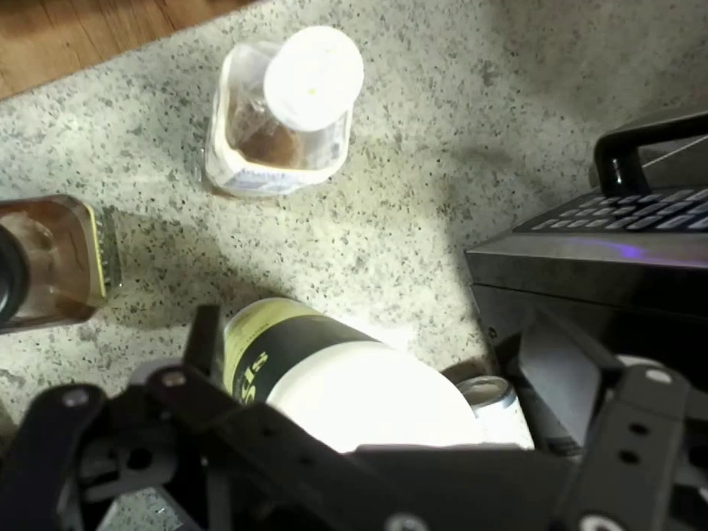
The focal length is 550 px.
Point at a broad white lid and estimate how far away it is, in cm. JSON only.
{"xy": [315, 69], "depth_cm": 18.3}
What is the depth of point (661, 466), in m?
0.08
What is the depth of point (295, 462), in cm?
8.5
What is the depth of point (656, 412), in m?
0.10
